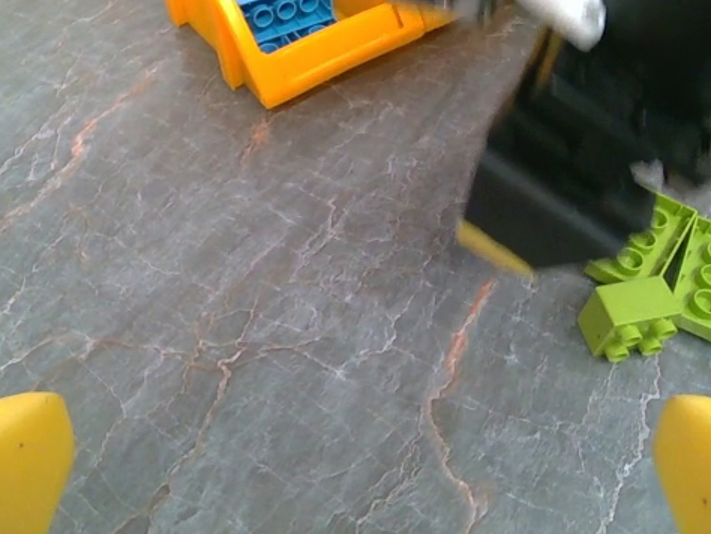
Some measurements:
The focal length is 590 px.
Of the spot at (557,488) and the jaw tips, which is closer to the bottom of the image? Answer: The spot at (557,488).
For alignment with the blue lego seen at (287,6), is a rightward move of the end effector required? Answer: No
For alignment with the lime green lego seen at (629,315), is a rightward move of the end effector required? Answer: Yes
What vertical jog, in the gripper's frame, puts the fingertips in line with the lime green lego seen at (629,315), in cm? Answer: Down 8 cm.
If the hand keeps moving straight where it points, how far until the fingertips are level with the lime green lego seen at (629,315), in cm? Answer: About 13 cm.
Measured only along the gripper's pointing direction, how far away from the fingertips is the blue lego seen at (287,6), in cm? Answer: About 33 cm.
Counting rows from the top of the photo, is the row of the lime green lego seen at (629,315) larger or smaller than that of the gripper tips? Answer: Smaller.
